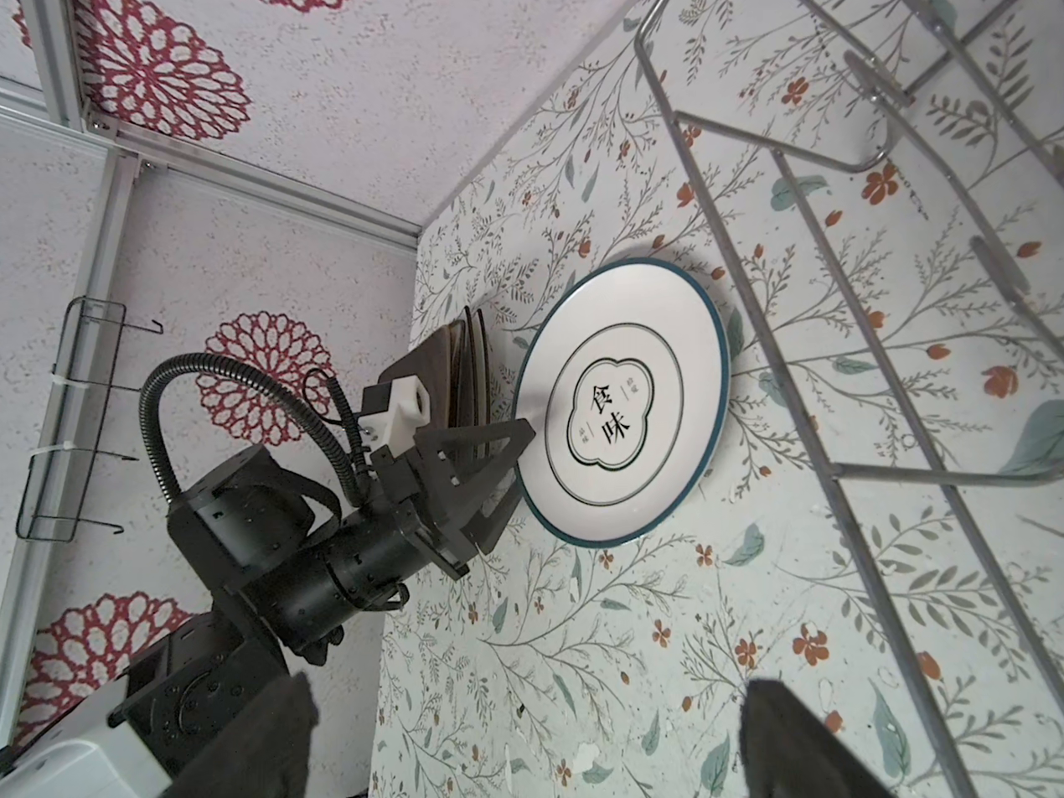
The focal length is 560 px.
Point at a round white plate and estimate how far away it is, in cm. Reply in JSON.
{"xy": [627, 365], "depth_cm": 39.3}
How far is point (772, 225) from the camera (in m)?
0.31
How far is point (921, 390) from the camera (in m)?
0.24
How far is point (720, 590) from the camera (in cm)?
30.2
